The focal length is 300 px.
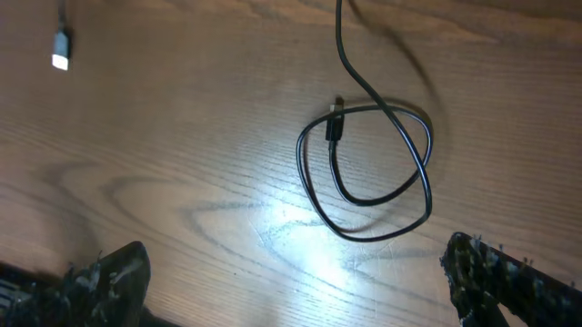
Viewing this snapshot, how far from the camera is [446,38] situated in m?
0.239

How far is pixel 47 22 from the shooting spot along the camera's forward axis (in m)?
0.333

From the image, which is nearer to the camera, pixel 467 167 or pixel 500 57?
pixel 500 57

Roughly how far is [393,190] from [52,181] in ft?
1.388

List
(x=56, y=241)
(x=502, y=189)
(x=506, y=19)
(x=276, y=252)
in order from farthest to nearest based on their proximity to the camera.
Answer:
(x=56, y=241), (x=276, y=252), (x=502, y=189), (x=506, y=19)

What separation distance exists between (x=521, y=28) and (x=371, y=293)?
26.9 centimetres

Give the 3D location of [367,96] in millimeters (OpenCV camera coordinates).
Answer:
(71, -59, 264)

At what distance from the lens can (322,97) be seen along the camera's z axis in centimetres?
27.4

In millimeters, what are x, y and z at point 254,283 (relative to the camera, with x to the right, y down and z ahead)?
(-39, 140, 338)

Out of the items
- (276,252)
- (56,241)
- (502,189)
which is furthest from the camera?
(56,241)

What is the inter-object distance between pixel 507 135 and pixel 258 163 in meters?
0.222

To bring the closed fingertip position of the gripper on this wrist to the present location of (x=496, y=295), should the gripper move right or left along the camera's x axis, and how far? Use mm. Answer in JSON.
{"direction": "right", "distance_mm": 51}

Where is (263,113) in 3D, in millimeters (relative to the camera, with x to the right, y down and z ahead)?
(-25, -48, 292)

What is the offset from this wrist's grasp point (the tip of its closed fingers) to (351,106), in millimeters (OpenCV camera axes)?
(58, -86, 175)

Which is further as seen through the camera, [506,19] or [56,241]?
[56,241]

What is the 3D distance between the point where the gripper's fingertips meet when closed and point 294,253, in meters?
0.231

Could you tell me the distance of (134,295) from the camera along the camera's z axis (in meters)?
0.086

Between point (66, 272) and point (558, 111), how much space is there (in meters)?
0.593

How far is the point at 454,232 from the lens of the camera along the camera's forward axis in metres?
0.267

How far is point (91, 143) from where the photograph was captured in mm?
355

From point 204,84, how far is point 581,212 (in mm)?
354

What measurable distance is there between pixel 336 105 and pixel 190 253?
0.242m

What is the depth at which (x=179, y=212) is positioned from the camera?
34.3 centimetres

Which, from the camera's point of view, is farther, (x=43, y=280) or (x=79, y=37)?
(x=43, y=280)

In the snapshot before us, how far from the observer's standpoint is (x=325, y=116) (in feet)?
0.904

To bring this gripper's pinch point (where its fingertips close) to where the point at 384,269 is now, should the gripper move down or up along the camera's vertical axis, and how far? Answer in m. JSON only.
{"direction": "down", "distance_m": 0.073}

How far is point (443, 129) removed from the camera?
9.99 inches
